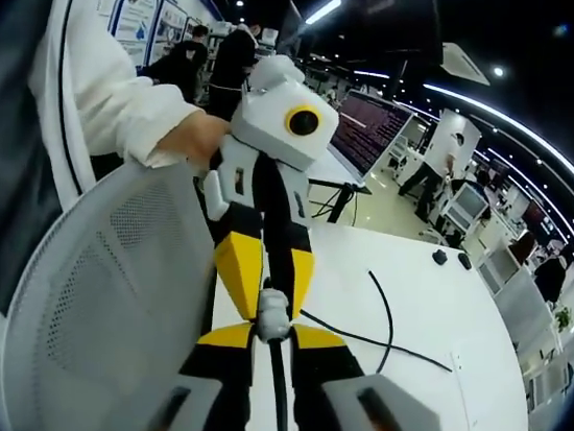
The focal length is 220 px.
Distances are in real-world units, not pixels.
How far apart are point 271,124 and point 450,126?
6.42 metres

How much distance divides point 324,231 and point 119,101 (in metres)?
0.55

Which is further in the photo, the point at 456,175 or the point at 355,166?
the point at 456,175

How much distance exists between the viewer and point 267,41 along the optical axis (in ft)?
10.53

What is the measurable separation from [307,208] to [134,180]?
0.634 ft

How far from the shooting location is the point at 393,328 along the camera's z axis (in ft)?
1.30

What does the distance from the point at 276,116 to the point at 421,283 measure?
2.092ft

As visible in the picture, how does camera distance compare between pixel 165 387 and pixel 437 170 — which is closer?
pixel 165 387

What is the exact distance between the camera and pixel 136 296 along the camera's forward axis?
188 mm

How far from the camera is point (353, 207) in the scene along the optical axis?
256.6 cm

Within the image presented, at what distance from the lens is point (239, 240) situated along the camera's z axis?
4.90 inches

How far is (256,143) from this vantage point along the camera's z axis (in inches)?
6.69

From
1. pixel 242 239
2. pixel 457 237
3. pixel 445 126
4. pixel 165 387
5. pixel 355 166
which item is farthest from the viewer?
pixel 445 126

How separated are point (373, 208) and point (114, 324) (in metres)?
2.90

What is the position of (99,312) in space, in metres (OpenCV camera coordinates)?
(-0.171, 0.087, 0.131)

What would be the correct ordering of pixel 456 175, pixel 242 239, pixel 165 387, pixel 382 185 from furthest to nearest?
1. pixel 382 185
2. pixel 456 175
3. pixel 242 239
4. pixel 165 387

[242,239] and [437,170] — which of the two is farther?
[437,170]

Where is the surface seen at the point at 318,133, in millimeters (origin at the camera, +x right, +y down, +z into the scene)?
(26, -67, 168)

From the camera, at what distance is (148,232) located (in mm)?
225

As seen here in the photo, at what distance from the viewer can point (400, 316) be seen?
43.0cm

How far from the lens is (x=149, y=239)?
226 mm

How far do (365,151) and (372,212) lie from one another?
224.1 centimetres

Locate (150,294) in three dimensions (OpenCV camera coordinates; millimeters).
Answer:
(-162, 93, 213)
